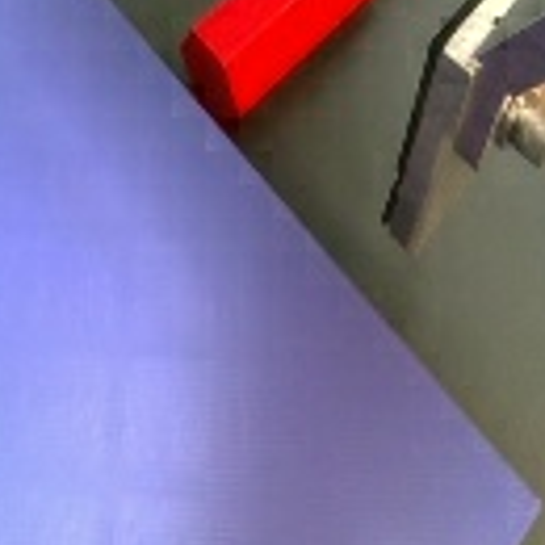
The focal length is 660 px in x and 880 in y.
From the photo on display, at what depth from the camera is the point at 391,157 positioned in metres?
0.167

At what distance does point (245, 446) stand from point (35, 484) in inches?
1.02

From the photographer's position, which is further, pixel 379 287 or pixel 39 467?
pixel 379 287

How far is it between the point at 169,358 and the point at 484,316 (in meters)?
0.089

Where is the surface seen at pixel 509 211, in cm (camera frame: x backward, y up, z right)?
(-16.3, 1.1, 5.7)

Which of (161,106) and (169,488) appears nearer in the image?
(169,488)

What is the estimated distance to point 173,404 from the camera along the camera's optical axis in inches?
3.35

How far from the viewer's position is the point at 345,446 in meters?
0.085

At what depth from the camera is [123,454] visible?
8.2 centimetres

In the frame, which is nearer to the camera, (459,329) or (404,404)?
(404,404)

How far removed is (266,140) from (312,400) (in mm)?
88

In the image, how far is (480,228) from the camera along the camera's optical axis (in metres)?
0.160

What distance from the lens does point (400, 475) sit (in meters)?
0.084

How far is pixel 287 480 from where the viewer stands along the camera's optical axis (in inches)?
3.26

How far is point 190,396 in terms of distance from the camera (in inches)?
3.37

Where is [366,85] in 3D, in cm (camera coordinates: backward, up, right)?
(-17.4, 3.7, 2.5)

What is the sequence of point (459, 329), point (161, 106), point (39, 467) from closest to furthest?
point (39, 467), point (161, 106), point (459, 329)

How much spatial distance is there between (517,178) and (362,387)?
0.097 m

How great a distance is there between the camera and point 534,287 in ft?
0.511

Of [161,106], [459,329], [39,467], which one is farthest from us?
[459,329]

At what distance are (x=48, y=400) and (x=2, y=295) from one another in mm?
14

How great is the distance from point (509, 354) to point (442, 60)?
6.3 cm

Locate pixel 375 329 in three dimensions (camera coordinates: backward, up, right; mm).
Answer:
(-90, -6, 14)
